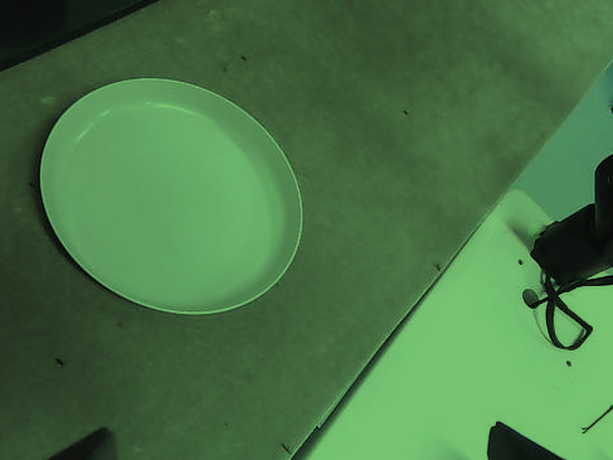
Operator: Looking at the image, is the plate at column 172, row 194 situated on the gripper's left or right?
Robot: Left!
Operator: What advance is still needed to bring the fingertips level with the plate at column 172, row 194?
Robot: Around 31.8cm to go.
